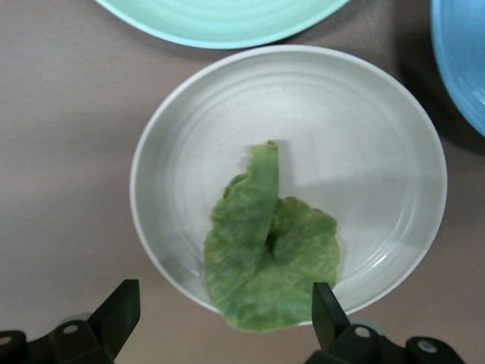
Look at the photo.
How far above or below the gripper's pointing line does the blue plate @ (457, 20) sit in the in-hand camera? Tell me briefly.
Estimate: 14.3 centimetres up.
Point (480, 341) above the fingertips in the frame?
No.
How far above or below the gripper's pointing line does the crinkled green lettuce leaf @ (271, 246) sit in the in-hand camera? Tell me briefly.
Estimate: 1.3 centimetres up.
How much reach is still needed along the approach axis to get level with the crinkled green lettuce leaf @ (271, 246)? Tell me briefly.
Around 5.3 centimetres forward.
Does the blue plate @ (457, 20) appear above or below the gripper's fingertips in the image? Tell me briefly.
The blue plate @ (457, 20) appears above the gripper's fingertips in the image.
